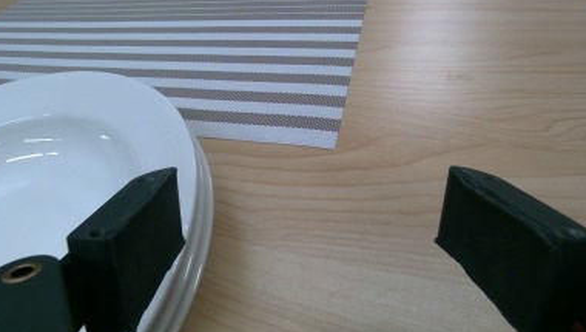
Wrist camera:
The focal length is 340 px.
The photo places pixel [107, 85] at a depth of 0.188 metres.
The photo places pixel [193, 105] at a depth of 0.250 metres.
The photo places pixel [324, 267] at a depth of 0.163 metres.
The photo places pixel [373, 162] at a depth of 0.198 metres.
The photo places pixel [30, 226] at a depth of 0.172 metres.
The photo places pixel [17, 59] at a depth of 0.331 metres.
In camera coordinates, pixel [108, 309] has a depth of 0.066 metres.
The straight-line distance between pixel [30, 226] and pixel [324, 267] is 0.156 metres.
